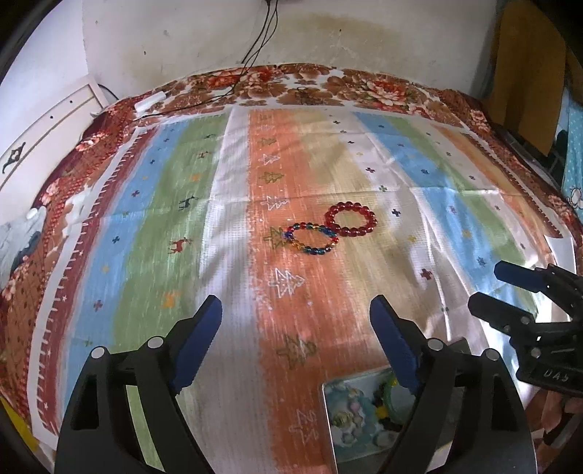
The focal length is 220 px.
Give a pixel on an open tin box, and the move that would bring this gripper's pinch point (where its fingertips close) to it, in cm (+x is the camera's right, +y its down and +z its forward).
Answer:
(358, 419), offset (6.1, 13.6, 2.8)

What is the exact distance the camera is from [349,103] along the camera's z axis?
668 mm

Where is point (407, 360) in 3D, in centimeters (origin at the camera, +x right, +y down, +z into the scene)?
(4.3, 4.6, 6.9)

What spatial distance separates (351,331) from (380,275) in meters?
0.09

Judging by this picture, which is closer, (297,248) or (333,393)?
(333,393)

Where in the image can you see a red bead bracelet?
[351,219]

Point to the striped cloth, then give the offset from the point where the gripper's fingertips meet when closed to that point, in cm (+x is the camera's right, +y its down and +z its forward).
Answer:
[175, 204], offset (-20.1, -9.6, 20.2)

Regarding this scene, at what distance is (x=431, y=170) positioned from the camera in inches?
16.94

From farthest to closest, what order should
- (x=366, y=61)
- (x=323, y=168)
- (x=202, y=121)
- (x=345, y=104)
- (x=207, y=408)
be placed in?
(x=366, y=61) > (x=345, y=104) > (x=202, y=121) > (x=323, y=168) > (x=207, y=408)

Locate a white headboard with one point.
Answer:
[47,135]

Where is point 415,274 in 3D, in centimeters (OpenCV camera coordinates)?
(16.2, 4.5, 27.1)

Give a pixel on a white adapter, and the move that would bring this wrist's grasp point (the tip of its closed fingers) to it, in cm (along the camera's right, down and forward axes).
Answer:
[149, 101], offset (-60.3, -60.8, 51.5)

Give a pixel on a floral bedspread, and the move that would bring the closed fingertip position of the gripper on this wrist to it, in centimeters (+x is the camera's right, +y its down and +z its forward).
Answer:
(379, 87), offset (34.8, -67.2, 59.6)

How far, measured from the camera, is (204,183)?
36.8 cm

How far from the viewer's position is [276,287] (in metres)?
0.26

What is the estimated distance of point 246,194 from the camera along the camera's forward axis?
0.35 metres

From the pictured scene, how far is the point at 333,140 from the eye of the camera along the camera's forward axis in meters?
0.47

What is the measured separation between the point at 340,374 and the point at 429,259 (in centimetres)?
20.6

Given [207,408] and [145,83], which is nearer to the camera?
[207,408]

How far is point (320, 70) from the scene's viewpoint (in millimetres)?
738

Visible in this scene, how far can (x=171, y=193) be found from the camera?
35.0 cm

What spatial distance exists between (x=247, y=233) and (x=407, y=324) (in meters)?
0.25

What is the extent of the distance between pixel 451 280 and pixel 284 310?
0.24 m
